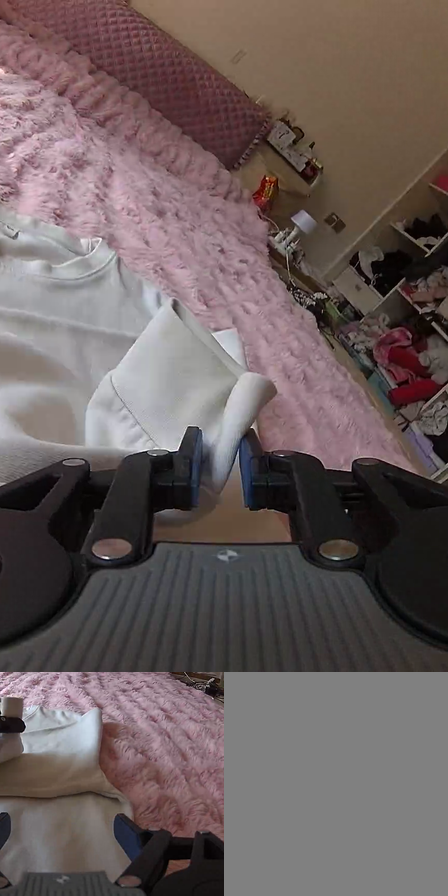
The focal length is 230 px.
How much distance lies between the fluffy pink blanket at (172, 747) and the spot at (157, 680), point to point?
Answer: 68 cm
Could you work out the distance between the spot at (91, 715) and the spot at (100, 690)?
Answer: 33 cm
The spot at (223, 686) from the spot at (106, 791), distance?
Answer: 260 cm
What depth does the camera see the fluffy pink blanket at (172, 747) at?
Answer: 40 cm
Camera distance of the spot at (91, 715)?
Answer: 42 cm
how much further is the spot at (223, 686) than the spot at (203, 743) from the cam
Answer: 178 cm
Which is farther away in this picture, the spot at (48, 772) or the spot at (157, 680)?
Answer: the spot at (157, 680)
